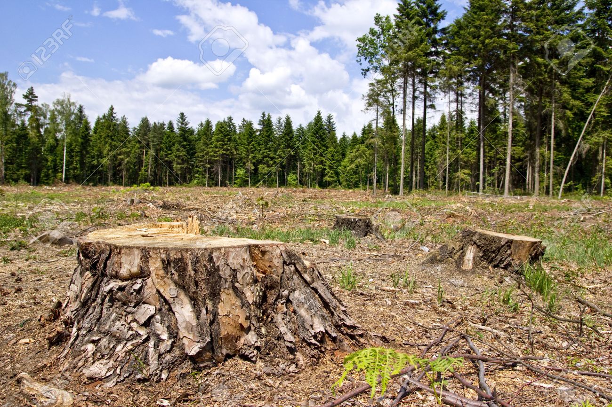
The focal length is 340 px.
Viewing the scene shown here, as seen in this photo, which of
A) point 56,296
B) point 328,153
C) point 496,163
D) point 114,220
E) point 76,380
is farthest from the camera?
point 328,153

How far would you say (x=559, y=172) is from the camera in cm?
2914

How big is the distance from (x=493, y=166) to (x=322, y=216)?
3762 centimetres

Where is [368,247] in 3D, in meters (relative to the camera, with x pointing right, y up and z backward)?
(1.30, -0.93, -6.99)

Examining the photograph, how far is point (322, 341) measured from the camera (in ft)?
8.39

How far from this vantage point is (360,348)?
105 inches

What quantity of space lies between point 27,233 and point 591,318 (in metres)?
10.4

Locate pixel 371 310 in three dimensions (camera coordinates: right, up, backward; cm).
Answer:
(70, -115, -359)

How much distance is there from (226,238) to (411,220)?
7.83 meters

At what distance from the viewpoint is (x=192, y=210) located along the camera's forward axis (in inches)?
453

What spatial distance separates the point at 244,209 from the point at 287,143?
3536 centimetres

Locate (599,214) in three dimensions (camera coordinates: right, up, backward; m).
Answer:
(8.51, -0.31, -9.73)

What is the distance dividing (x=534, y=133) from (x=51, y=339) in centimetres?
3361

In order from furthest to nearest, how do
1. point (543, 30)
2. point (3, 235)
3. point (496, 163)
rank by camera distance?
point (496, 163) > point (543, 30) > point (3, 235)

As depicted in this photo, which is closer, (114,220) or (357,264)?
(357,264)

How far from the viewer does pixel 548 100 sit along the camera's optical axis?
22875 mm

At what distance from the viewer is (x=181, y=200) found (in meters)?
14.2

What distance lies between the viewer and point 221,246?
2553 millimetres

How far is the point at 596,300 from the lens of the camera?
4.11 meters

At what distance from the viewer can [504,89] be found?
21344 mm

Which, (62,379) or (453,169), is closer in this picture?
(62,379)

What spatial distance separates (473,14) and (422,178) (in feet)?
37.5

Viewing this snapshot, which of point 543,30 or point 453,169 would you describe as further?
point 453,169
